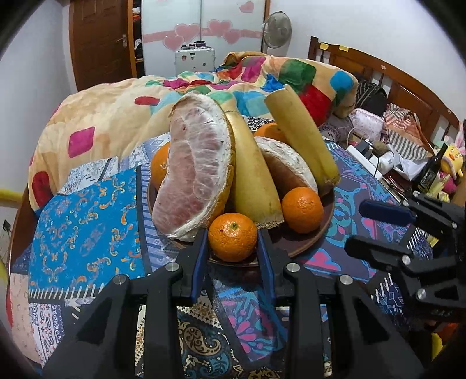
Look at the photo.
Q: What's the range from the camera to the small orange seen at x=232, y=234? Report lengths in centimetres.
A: About 11 cm.
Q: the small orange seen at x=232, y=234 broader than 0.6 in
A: Yes.
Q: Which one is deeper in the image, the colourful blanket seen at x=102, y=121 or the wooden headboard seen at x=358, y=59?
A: The wooden headboard.
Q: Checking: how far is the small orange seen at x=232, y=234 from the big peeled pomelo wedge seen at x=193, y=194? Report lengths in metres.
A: About 0.04 m.
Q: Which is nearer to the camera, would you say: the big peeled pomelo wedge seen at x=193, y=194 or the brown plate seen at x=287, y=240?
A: The big peeled pomelo wedge.
